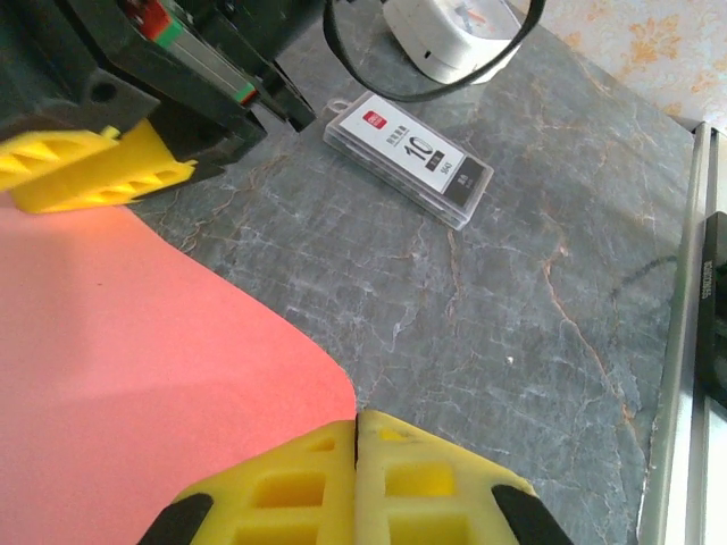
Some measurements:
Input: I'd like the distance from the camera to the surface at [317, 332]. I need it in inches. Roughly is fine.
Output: That's 7 inches.
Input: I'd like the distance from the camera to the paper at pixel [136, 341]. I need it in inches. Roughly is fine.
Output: That's 6 inches.
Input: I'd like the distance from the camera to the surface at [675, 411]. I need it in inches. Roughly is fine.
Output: That's 9 inches.
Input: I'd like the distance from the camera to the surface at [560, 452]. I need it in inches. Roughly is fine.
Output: That's 7 inches.
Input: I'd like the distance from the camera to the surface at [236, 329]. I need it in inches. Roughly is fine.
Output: That's 6 inches.
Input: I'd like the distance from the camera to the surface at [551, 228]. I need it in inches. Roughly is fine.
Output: That's 11 inches.
